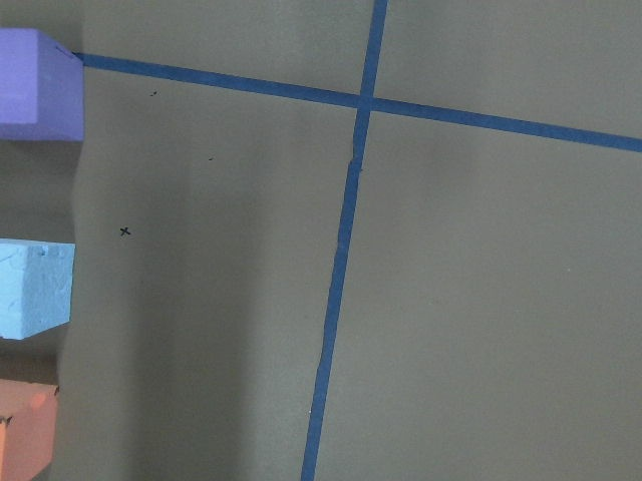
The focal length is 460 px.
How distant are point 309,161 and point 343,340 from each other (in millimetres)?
142

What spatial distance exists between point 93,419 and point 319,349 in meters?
0.184

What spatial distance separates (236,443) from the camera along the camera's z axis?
0.364 meters

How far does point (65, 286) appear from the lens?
0.347m

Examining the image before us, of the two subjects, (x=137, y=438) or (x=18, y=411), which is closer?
(x=18, y=411)

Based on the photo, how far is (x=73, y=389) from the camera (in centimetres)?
35.8

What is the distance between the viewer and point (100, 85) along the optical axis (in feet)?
1.152

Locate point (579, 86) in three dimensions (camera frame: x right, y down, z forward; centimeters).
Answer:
(20.4, -12.0, 36.4)

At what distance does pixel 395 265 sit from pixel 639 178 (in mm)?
208

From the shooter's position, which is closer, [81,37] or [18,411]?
[18,411]

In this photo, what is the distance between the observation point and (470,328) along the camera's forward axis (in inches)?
14.47

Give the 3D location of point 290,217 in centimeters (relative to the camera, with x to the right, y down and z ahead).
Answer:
(-2.4, -1.6, 36.0)

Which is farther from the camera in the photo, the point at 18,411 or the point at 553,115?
the point at 553,115

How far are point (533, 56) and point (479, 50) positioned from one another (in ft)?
0.140

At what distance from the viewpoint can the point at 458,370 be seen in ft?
1.208

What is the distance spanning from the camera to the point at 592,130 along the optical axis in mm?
366

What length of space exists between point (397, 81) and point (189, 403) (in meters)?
0.299

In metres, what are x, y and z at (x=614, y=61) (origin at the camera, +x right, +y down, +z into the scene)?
(0.232, -0.141, 0.365)

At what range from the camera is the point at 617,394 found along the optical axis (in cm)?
37.4

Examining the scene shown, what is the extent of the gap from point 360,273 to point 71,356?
9.16 inches

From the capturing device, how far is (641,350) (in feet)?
1.224
